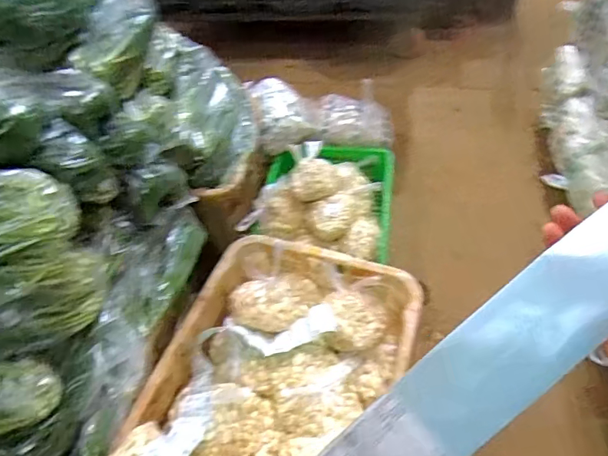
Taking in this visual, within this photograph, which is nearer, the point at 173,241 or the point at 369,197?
the point at 173,241

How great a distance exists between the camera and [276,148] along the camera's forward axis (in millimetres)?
1620

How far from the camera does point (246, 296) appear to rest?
1.142 metres

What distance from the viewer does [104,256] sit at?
1.000 meters

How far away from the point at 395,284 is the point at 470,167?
903mm

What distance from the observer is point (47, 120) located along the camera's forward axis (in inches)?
34.45

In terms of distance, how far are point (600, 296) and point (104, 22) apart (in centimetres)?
107.9

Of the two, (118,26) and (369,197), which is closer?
(118,26)

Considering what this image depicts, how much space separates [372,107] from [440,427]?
153.3 centimetres

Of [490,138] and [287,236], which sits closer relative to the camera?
[287,236]

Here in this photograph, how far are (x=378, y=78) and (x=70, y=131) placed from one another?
1702 mm

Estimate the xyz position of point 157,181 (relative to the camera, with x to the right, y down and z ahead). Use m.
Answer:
(-0.314, -0.100, 1.030)

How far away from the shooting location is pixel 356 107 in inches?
69.01

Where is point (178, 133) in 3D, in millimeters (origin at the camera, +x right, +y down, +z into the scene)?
(-306, -231, 1168)

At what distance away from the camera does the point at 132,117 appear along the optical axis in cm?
105.1

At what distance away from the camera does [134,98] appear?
3.684 ft

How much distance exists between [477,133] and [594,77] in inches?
19.43

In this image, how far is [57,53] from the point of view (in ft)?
3.277

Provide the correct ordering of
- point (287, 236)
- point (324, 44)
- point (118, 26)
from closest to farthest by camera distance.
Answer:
point (118, 26)
point (287, 236)
point (324, 44)

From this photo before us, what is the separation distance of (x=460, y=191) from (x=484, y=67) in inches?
31.47

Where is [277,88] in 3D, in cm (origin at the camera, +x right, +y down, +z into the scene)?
(-9.2, -48.4, 166.5)

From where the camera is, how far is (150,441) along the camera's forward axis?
88.2 centimetres

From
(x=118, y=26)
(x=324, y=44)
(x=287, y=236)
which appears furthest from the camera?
(x=324, y=44)
